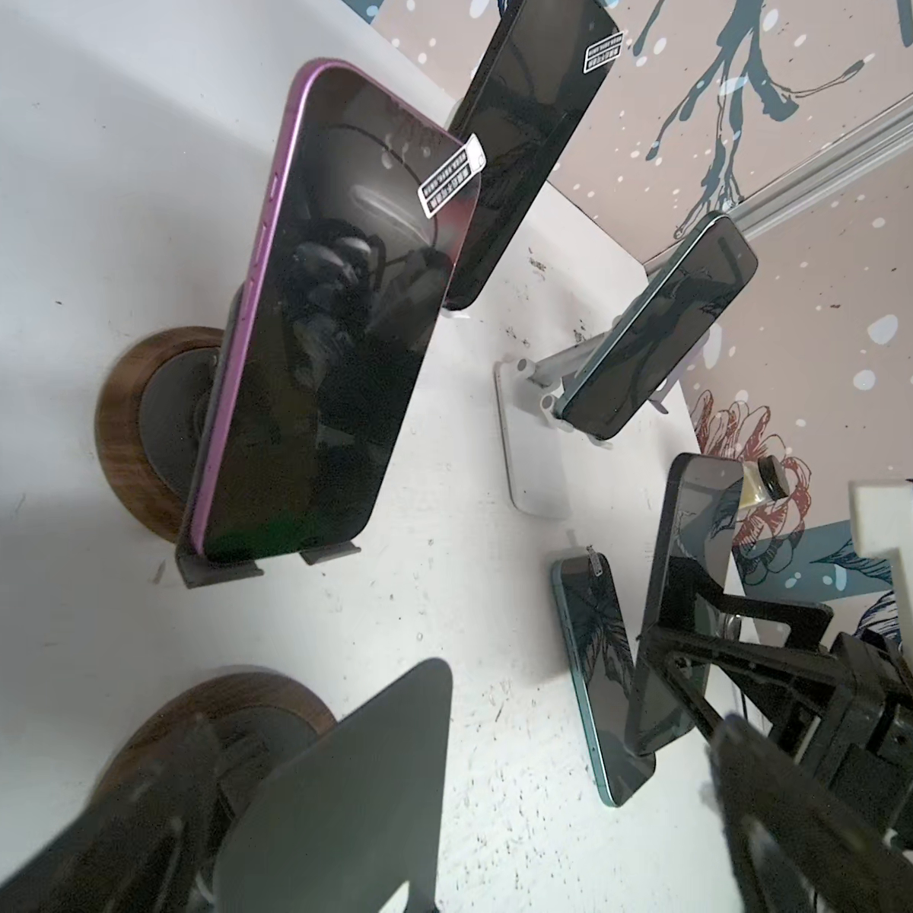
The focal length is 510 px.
<question>Does the hand's line of travel pass the purple-edged phone at 354,255 at a distance of 44 millimetres or less?</question>
<answer>nope</answer>
<question>Lateral offset direction of the black phone at 583,584 relative to the TCP: left or right?</question>
<answer>right</answer>
<question>find the forward offset of the black phone at 583,584 from the fingertips along the approach axis</question>
<answer>226 millimetres</answer>
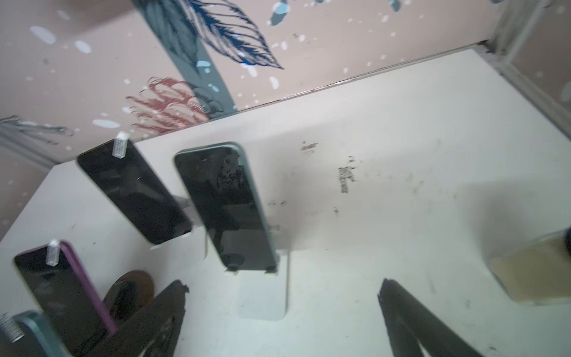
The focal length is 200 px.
<question>Lateral offset direction of the teal-edged phone at 213,169 relative to the TCP: left or right?</question>
<answer>left</answer>
<question>find the forward offset of the purple-edged phone at 60,286 from the fingertips along the approach axis</question>
<answer>92 millimetres</answer>
